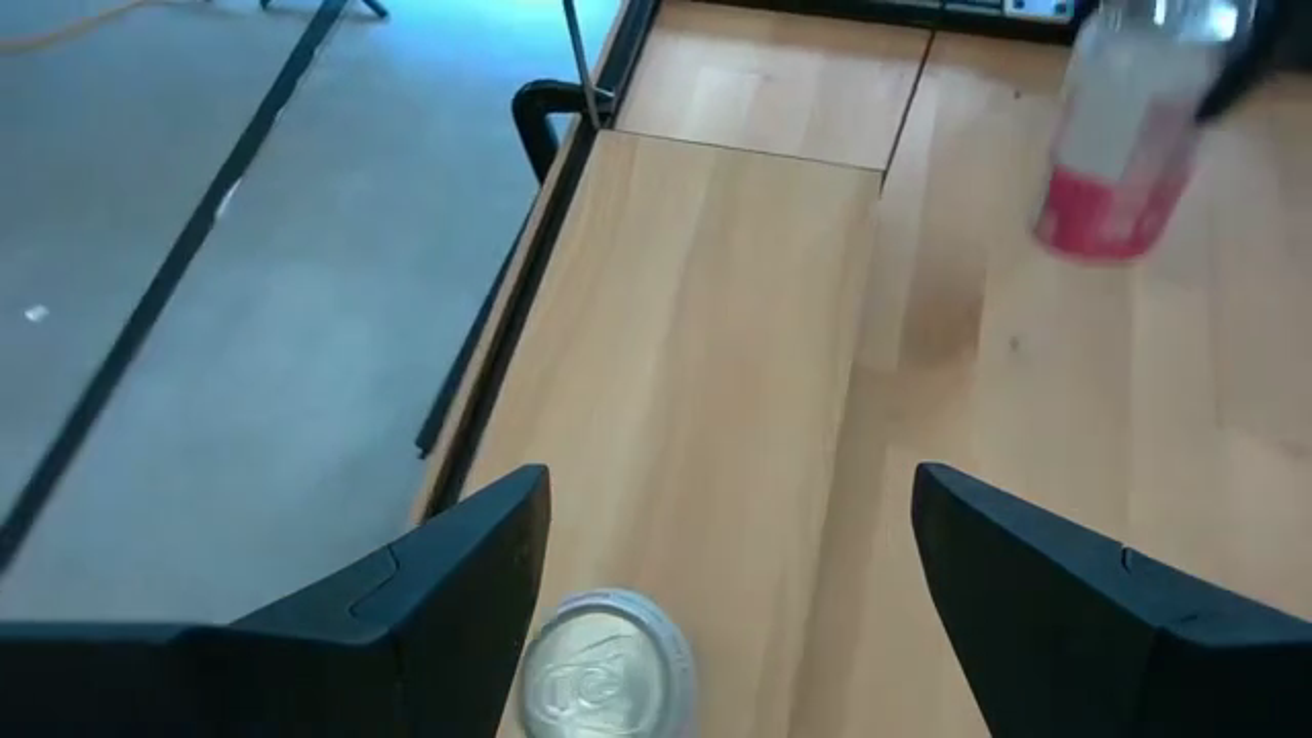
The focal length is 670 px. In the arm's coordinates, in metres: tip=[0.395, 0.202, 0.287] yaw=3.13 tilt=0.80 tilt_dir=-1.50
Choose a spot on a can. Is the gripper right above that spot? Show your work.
Can: pixel (607, 677)
Where the gripper would land: (727, 628)
Offset right in the image ≈ -0.041 m
Offset up in the image ≈ -0.025 m
Image right, in the arm's axes = (cos(yaw), sin(yaw)) = (cos(3.13), sin(3.13)) = (-1.000, 0.012)
Image up, in the arm's axes = (-sin(yaw), cos(yaw)) = (-0.012, -1.000)
Move = offset right · image right + offset up · image up = -0.041 · (-1.000, 0.012) + (-0.025) · (-0.012, -1.000) = (0.041, 0.025) m
Goal = tip + move = (0.395, 0.202) + (0.041, 0.025) = (0.436, 0.227) m
Distance to move = √(0.041² + 0.025²) = 0.048 m
Lined up (within 0.02 m)? 0.048 ≥ 0.02, so no
